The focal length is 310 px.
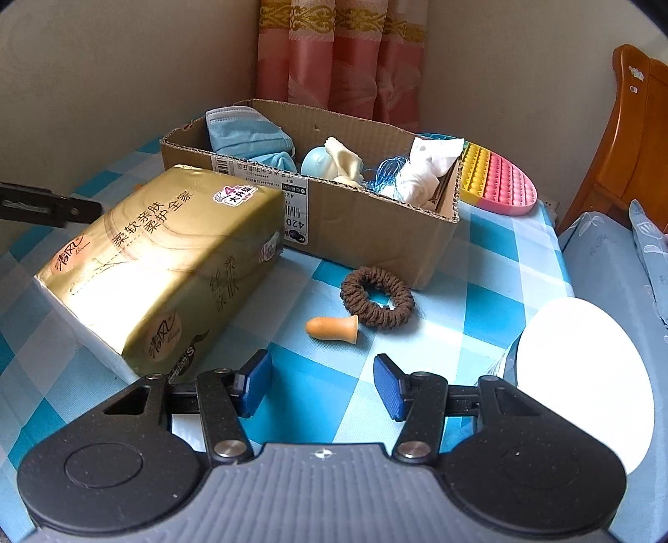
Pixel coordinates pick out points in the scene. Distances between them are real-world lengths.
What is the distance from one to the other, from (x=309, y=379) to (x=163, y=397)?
0.098 meters

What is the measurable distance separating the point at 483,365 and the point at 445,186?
0.152 meters

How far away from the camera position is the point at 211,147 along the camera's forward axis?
24.2 centimetres

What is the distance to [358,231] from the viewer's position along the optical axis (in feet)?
0.641

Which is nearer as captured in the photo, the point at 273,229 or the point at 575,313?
the point at 575,313

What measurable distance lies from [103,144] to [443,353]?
44.7 centimetres

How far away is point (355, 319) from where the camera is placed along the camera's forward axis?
0.576 ft

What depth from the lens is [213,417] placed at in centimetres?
7.0

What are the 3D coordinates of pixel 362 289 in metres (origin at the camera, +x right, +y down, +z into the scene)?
(0.023, 0.002, 0.195)

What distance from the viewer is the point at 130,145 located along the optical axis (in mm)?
344

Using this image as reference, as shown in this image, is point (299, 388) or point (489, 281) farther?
point (489, 281)

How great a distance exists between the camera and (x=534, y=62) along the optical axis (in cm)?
61.1

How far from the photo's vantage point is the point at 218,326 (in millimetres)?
168

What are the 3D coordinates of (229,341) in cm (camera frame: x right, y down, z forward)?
(-5.6, 3.2, 17.6)

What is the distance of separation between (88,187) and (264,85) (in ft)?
1.350

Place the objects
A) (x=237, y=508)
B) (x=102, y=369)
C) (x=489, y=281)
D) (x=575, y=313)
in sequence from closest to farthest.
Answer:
1. (x=237, y=508)
2. (x=575, y=313)
3. (x=102, y=369)
4. (x=489, y=281)

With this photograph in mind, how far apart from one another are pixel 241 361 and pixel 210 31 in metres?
0.526

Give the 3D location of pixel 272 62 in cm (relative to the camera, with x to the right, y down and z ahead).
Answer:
(-10.4, -43.9, 48.8)

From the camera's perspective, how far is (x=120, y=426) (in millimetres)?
56

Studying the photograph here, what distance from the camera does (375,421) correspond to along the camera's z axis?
0.152 m

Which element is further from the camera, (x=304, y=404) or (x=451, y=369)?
(x=451, y=369)

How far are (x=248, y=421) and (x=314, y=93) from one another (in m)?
0.500

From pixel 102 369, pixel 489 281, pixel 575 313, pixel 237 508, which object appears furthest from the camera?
pixel 489 281
